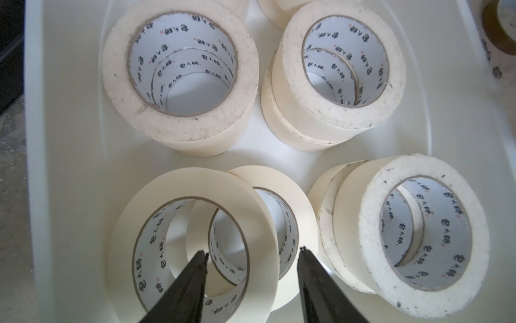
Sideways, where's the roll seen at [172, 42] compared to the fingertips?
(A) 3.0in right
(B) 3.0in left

B

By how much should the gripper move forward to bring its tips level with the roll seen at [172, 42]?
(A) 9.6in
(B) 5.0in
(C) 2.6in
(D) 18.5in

B

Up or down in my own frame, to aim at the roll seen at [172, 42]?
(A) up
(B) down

A

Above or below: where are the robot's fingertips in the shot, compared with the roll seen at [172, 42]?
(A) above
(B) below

B

